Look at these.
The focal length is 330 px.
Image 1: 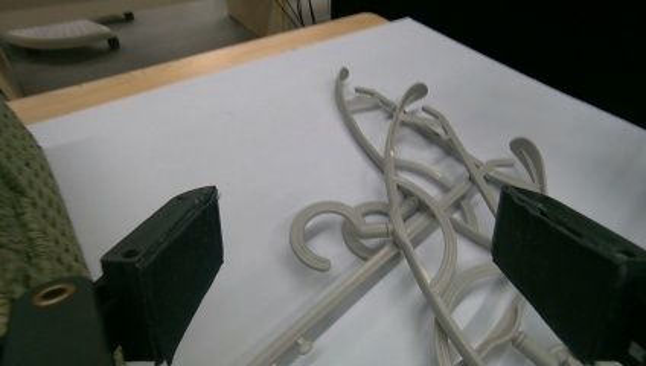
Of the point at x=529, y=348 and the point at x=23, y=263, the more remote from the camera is the point at x=529, y=348.
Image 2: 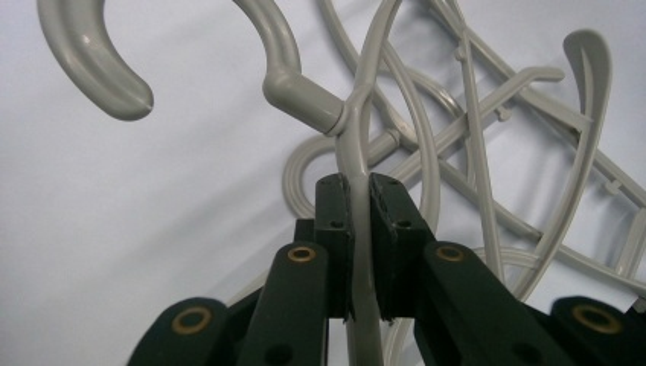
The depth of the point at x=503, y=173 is twenty-two centimetres.
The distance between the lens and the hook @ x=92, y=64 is ten centimetres.
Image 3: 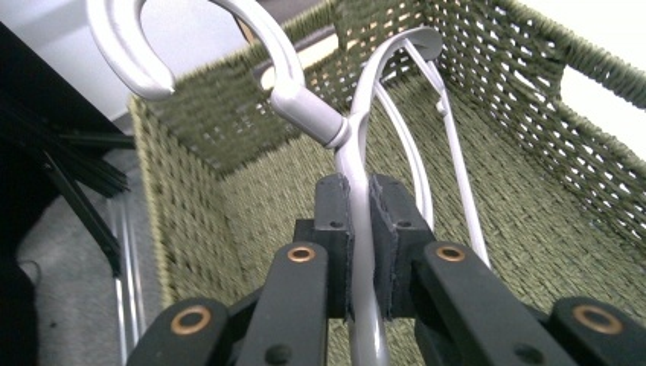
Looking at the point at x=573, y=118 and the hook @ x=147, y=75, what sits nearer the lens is the hook @ x=147, y=75.
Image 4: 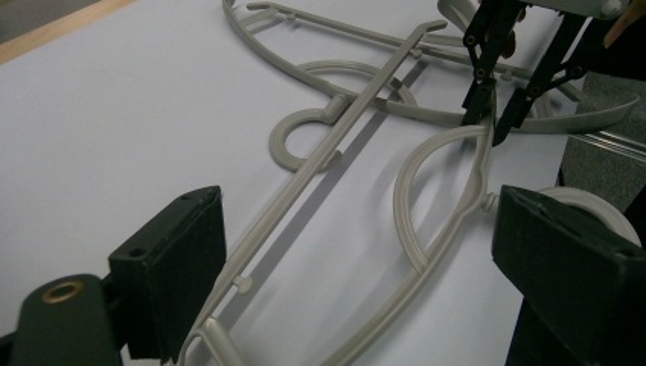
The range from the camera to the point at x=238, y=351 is seventeen centimetres.
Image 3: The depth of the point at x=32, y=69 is eighty-nine centimetres.
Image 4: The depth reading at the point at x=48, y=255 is twenty centimetres.
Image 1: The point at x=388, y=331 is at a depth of twenty-four centimetres.
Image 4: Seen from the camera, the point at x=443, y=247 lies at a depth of eighteen centimetres.
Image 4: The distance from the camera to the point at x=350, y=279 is nineteen centimetres.
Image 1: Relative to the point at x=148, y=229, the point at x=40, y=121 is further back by thirty-one centimetres.
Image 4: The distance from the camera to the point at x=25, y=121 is twenty-eight centimetres.
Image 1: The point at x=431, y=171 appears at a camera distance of thirty-five centimetres.
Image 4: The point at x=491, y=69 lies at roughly twenty-one centimetres from the camera.
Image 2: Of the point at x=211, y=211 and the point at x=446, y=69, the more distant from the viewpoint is the point at x=446, y=69.
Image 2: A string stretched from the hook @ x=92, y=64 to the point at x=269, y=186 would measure twelve centimetres.
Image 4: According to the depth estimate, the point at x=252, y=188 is twenty-three centimetres from the camera.
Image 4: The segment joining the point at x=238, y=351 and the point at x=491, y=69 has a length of twenty-two centimetres.
